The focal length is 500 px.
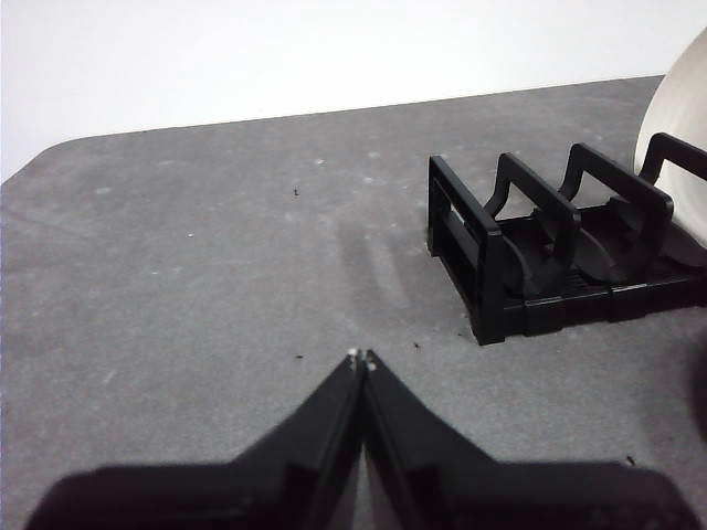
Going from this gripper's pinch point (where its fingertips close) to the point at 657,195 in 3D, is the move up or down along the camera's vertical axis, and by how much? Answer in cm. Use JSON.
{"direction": "up", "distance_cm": 6.7}

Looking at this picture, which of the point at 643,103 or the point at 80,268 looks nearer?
the point at 80,268

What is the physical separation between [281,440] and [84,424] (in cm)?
24.1

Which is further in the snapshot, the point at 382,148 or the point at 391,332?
the point at 382,148

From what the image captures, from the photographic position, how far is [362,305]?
0.347 metres

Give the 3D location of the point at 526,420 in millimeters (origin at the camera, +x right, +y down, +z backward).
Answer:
(84, 79, -256)

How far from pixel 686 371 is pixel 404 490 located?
0.865ft

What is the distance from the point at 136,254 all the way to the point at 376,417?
0.388 m

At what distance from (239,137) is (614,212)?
47.9cm

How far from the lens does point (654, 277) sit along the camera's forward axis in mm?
311

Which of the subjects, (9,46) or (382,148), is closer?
(382,148)

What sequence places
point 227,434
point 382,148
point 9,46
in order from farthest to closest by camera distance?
point 9,46 > point 382,148 > point 227,434

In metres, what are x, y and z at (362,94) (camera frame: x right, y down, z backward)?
(0.002, -0.255, -0.748)

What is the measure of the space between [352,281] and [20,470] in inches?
8.81

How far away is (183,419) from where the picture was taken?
273mm

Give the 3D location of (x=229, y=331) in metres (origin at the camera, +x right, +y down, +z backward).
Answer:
(-0.088, 0.044, -0.332)

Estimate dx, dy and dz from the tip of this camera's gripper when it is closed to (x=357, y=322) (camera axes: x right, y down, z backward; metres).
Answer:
(-0.003, 0.011, -0.198)

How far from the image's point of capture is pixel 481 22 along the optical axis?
0.715 metres

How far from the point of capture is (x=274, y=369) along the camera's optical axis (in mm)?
300

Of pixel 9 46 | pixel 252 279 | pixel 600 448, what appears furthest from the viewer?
pixel 9 46

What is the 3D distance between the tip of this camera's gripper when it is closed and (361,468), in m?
0.125

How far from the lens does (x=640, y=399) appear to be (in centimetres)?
26.1

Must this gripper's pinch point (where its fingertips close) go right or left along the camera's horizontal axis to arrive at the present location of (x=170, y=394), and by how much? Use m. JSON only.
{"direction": "left", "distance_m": 0.109}

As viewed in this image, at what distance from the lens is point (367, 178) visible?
0.534 m

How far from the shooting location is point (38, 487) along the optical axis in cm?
24.4

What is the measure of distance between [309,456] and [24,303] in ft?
1.265

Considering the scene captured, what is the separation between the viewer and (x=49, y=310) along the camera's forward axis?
1.204 feet
